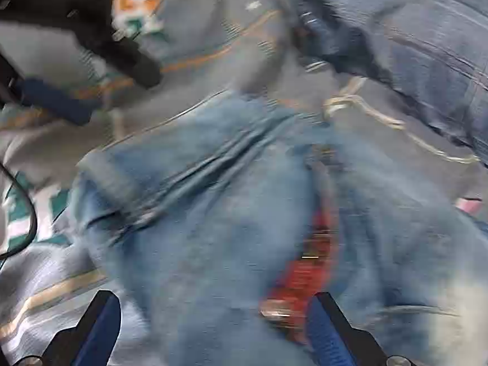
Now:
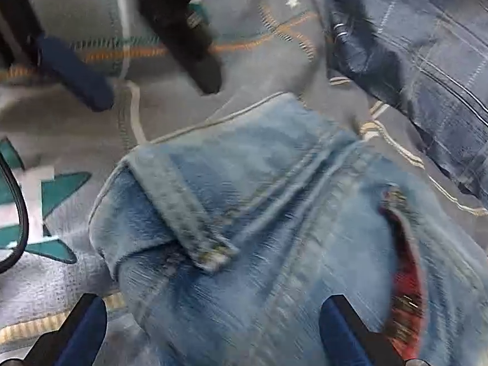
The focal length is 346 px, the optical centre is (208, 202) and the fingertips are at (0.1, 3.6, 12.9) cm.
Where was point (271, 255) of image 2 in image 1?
[197, 210]
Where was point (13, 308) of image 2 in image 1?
[31, 286]
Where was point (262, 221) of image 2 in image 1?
[187, 192]
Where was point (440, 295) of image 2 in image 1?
[366, 228]
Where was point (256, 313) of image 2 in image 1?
[181, 251]
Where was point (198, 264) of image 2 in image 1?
[131, 222]
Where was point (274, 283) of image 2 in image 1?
[196, 229]
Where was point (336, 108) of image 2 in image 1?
[308, 92]
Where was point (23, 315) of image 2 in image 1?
[38, 288]
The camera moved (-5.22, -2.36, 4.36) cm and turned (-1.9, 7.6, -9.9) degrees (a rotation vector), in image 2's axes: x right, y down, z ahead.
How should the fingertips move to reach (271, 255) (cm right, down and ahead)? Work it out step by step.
Same point in image 1: (197, 210)
Lens distortion: small
With the camera's turn undone = (197, 210) rotated by (1.9, -7.6, 9.9) degrees = (151, 193)
Shift in x = 151 − 271 = -120 px
Pixels from centre = 151 − 208 = -57 px
Depth = (focal length × move right − pixels from centre × move ahead) ÷ shift = (346 × (-5.22) − (-57) × 4.36) ÷ (-120) = (-1806.12 − (-248.52)) ÷ (-120) = -1557.6 ÷ (-120) = 13.0 cm
Right of the camera = (x − centre x) × depth ÷ focal length = (271 − 208) × 13.0 ÷ 346 = 2.4 cm
Down from the camera = (y − centre y) × depth ÷ focal length = (255 − 202) × 13.0 ÷ 346 = 2.0 cm
From the fingertips = (right, down, depth) − fingertips = (2.4, 2.0, 13.0) − (0.1, 3.6, 12.9) = (2.3, -1.6, 0.1) cm
Is that point where the fingertips would close? maybe
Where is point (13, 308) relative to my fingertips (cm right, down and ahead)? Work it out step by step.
Same point in image 1: (31, 286)
Lens distortion: too large to triangulate
Depth by eye ≈ 13.5 cm
Right of the camera ≈ -9.0 cm
Down from the camera ≈ 4.9 cm
From the fingertips = (right, down, depth) − fingertips = (-9.0, 4.9, 13.5) − (0.1, 3.6, 12.9) = (-9.1, 1.3, 0.6) cm
Is that point where the fingertips would close? no
